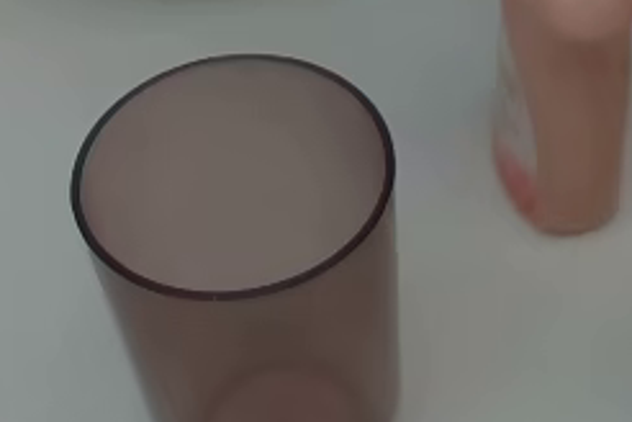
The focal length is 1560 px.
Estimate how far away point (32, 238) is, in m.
0.466
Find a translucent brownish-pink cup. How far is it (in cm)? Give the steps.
Pixel: (235, 178)
Endpoints: (102, 279), (395, 274)
Size in pixels = √((395 - 102)² + (279 - 274)²) = 293 px
True size ≈ 6.7 cm
Distance = focal length × true size / size in pixels = 1560 × 6.7 / 293 = 35.7 cm
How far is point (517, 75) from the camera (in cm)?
41.4
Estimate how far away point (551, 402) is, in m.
0.425
